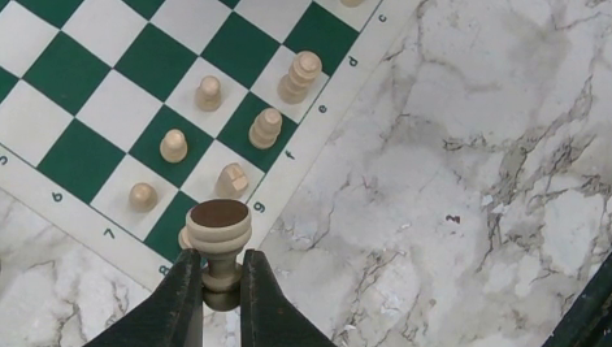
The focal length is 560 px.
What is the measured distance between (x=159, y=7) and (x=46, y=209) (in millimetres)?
139

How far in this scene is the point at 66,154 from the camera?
31.2 cm

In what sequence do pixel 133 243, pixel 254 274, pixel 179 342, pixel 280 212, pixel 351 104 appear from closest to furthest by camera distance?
pixel 179 342
pixel 254 274
pixel 133 243
pixel 280 212
pixel 351 104

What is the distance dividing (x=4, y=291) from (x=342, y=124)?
219 mm

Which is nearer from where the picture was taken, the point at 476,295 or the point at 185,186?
the point at 185,186

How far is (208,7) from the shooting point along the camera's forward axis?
0.347 metres

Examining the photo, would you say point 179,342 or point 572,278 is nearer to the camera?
point 179,342

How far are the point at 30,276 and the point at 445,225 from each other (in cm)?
24.6

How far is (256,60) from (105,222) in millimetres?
133

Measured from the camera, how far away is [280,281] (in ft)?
1.074

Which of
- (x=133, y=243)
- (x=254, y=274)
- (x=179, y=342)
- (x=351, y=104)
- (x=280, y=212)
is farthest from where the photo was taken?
(x=351, y=104)

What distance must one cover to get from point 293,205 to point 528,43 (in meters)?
0.197

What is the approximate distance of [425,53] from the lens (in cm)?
37.6

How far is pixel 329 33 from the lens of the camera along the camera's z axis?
0.362 meters

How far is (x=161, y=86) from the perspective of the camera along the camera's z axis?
1.087 ft

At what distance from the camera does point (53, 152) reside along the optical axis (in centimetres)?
31.0

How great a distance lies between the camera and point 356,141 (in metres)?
0.354

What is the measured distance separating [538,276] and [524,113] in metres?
0.105

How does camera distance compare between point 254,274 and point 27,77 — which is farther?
point 27,77

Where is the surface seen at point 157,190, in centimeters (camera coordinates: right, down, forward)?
(-8.6, 1.0, 32.0)

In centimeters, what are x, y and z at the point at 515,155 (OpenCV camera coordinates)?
(13.4, -1.1, 37.7)

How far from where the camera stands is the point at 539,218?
1.222 feet

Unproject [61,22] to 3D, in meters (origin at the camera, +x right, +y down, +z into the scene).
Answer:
(-0.146, -0.090, 0.325)
